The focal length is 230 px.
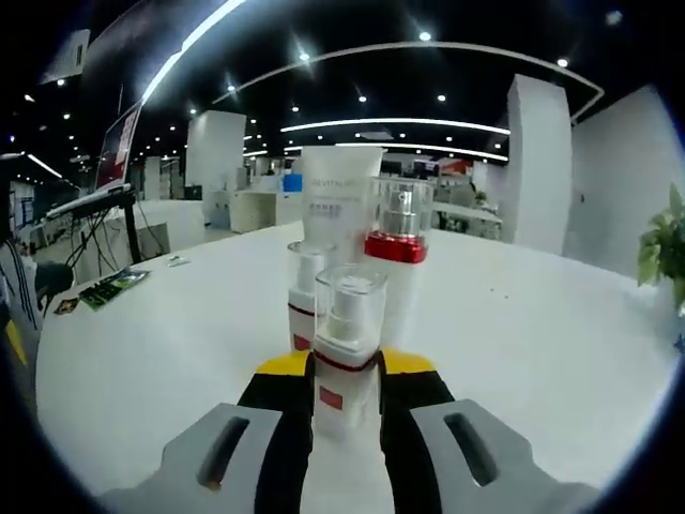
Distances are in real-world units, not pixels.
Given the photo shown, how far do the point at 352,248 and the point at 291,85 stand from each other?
14.493ft

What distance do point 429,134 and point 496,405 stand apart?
5.84 m

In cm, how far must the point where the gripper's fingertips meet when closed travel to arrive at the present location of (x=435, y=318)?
18.0

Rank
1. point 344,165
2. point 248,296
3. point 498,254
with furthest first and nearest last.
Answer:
point 498,254 > point 248,296 > point 344,165

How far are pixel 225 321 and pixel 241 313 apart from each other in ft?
0.09

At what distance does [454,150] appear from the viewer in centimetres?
469.6

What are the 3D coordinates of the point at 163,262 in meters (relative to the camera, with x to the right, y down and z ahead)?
(-0.404, 0.022, 0.386)

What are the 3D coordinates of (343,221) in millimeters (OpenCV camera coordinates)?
(-1, -21, 151)

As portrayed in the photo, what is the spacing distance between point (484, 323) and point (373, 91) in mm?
4379

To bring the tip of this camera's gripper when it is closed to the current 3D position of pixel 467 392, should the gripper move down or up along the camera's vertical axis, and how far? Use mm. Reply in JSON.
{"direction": "down", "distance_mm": 68}

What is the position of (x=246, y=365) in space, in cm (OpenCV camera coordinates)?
(-9.0, 10.4, 17.7)

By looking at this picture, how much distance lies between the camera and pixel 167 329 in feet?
0.65

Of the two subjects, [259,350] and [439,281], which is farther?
[439,281]

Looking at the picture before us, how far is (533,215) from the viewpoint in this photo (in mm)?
1763

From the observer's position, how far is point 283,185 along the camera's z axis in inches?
118.15

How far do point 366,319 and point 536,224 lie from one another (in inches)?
104.76

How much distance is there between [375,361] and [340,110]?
5284 mm

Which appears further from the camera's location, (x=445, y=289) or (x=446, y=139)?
(x=446, y=139)

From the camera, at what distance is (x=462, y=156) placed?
184.25 inches

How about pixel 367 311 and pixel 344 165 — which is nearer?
pixel 367 311

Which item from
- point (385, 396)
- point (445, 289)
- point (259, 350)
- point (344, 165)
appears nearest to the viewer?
point (385, 396)

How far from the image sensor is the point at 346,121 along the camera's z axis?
4.67 metres

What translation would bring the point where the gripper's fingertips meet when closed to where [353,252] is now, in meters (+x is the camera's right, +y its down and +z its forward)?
(-0.005, -0.056, 0.026)

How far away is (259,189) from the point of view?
10.779 feet

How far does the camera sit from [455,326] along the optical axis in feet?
0.83

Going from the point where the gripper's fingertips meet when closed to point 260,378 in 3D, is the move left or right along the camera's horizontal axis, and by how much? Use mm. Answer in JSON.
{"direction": "left", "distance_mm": 45}

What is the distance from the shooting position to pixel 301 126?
194.72 inches
